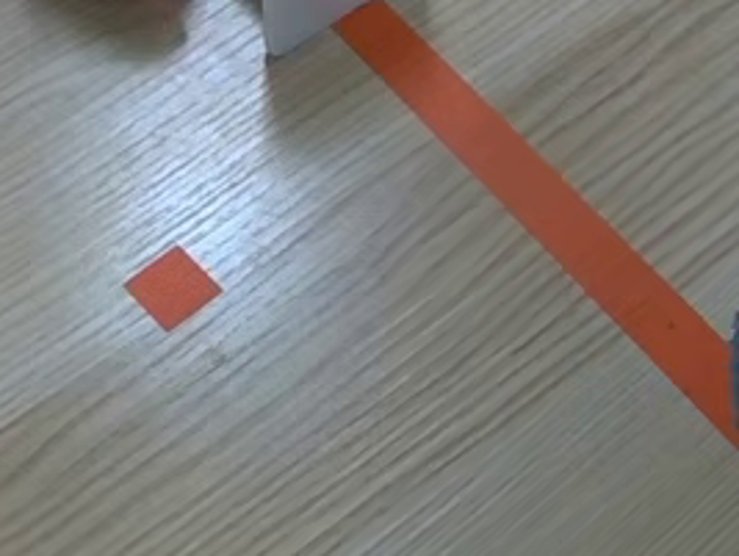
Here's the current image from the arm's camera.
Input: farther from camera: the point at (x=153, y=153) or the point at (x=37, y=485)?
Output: I'd go with the point at (x=153, y=153).
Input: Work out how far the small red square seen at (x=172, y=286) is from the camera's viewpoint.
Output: It's 12.0 inches away.
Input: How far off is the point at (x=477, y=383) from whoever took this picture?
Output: 11.9 inches, roughly.
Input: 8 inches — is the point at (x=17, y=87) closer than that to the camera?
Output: no
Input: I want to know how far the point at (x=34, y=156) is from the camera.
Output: Roughly 12.5 inches.
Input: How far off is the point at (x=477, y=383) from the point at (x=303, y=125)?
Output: About 3.7 inches, straight-line.
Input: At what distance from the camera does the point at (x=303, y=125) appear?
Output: Estimated at 13.0 inches.
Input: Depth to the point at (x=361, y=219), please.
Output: Its depth is about 12.5 inches.
